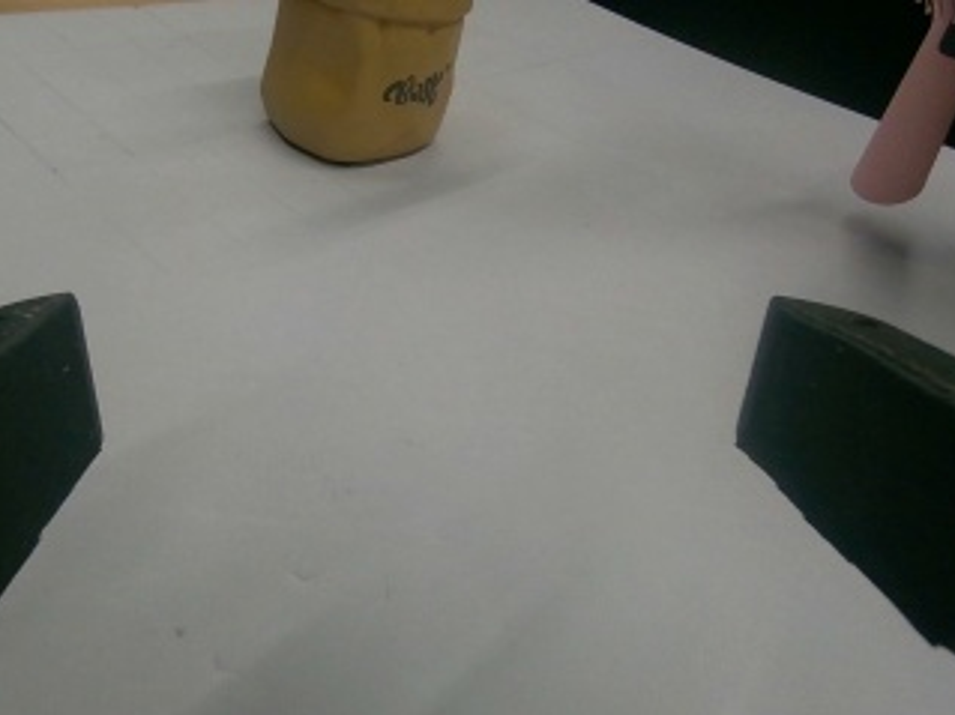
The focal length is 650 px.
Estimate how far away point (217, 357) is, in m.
0.184
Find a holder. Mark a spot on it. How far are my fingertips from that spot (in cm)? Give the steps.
Where the fingertips would meet: pixel (415, 331), depth ≈ 10.8 cm
Holder: pixel (360, 76), depth ≈ 25.2 cm
Ahead = object depth - fingertip depth = 25.2 - 10.8 = 14.4 cm
Right of the fingertips ≈ -1.5 cm
Down from the fingertips ≈ -10.6 cm
Total distance = sqrt(ahead^2 + right^2 + down^2) = sqrt(14.4^2 + (-1.5)^2 + (-10.6)^2) = 17.9 cm
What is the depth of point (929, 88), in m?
0.265
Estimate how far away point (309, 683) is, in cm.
12.5
